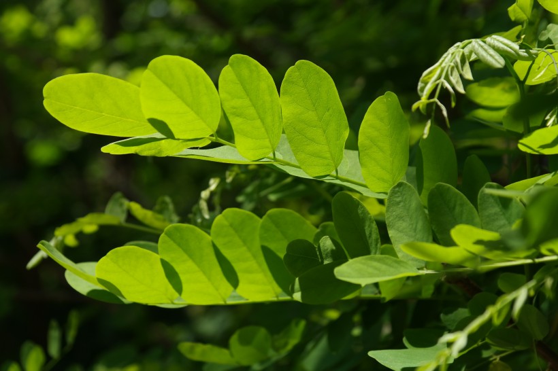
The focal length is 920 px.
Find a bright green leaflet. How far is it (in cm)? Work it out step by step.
Position in the image: (314, 119)
Edges: (301, 60), (324, 174)
Size in the image = √((324 - 301)² + (174 - 60)²) = 116 px
Physical size ≈ 3.8 cm
Distance = focal length × physical size / size in the image = 920 × 3.8 / 116 = 30.1 cm
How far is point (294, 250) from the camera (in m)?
0.304
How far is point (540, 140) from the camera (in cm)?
29.3
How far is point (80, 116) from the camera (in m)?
0.293
